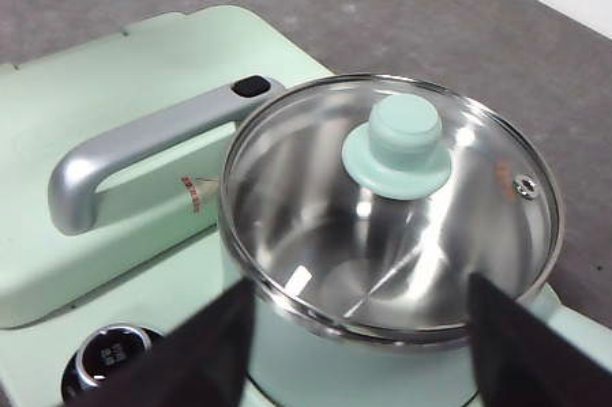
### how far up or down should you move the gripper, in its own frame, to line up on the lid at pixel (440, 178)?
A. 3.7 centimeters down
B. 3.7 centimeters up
A. 3.7 centimeters down

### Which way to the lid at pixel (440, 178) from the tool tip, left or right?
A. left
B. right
B. right

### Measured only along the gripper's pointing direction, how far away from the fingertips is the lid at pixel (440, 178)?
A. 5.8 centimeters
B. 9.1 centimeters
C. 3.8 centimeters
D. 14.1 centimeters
D. 14.1 centimeters

